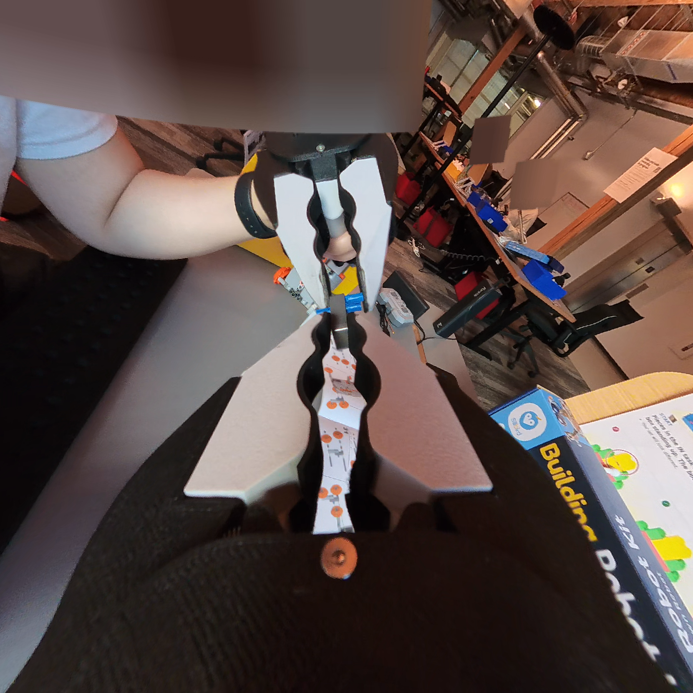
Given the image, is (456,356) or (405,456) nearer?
(405,456)

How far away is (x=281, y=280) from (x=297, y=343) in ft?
1.447

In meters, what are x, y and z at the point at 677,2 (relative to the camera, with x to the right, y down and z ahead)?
(3.400, -3.548, 3.145)

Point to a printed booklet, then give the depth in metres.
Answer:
[337, 433], 0.440 metres

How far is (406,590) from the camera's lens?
0.155 ft

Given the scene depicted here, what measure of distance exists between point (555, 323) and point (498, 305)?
1.711 feet

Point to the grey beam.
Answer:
(339, 319)

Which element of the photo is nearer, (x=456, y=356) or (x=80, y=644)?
(x=80, y=644)

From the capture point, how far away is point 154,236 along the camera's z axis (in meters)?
0.345

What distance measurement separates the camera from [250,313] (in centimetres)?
48.7

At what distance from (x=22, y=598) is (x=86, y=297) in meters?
0.261

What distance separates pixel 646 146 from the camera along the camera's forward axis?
476.5 centimetres

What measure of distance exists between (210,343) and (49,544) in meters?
0.241

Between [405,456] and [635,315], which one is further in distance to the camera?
[635,315]

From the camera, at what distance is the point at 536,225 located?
359.2 centimetres

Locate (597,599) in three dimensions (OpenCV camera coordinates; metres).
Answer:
(0.040, 0.040, 0.050)

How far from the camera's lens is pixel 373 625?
44mm

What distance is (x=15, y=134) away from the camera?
0.255 m

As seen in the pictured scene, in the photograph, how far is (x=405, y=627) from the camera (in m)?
0.044
